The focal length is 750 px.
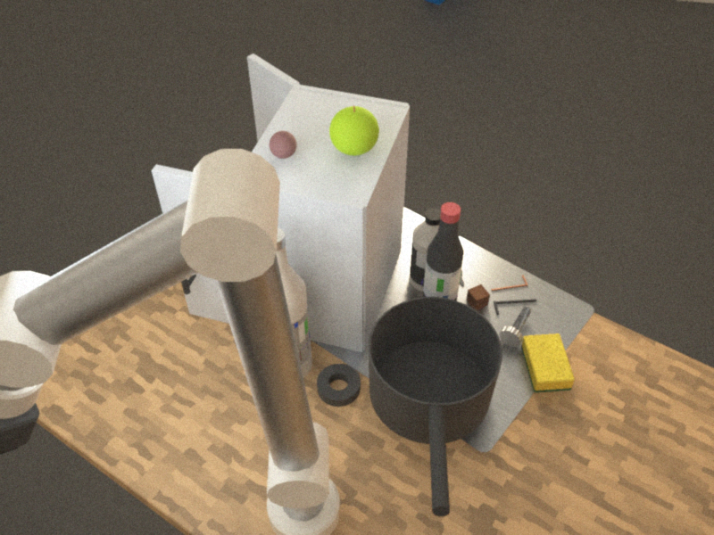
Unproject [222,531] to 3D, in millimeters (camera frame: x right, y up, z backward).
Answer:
(-188, -370, -1041)

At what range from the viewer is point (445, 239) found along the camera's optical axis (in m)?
1.175

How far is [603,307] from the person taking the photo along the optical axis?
2.295 metres

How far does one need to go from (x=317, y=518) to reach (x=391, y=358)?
1.022 feet

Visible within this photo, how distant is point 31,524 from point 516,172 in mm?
1919

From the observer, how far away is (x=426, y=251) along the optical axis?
1.263m

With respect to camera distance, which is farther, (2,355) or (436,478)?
(436,478)

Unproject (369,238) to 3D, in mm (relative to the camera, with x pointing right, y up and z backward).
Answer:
(17, 42, -1075)

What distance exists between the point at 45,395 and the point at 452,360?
660 mm

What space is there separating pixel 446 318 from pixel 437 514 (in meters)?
0.364

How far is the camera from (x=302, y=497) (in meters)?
0.935

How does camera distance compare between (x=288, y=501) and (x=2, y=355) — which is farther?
(x=288, y=501)

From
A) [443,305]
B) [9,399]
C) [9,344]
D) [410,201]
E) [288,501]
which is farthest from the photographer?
[410,201]

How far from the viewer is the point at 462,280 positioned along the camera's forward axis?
135.2 centimetres

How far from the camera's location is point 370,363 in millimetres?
1097

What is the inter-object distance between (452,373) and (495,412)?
94mm

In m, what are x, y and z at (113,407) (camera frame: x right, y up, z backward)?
(-0.385, -0.221, -1.178)

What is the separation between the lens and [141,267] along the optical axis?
25.04 inches

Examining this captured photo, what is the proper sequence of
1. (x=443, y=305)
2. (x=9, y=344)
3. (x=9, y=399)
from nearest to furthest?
1. (x=9, y=344)
2. (x=9, y=399)
3. (x=443, y=305)

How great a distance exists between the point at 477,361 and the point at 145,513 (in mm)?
1060

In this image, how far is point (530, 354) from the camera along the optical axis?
47.52 inches

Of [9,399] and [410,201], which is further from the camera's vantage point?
[410,201]

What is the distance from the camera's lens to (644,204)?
2610 millimetres
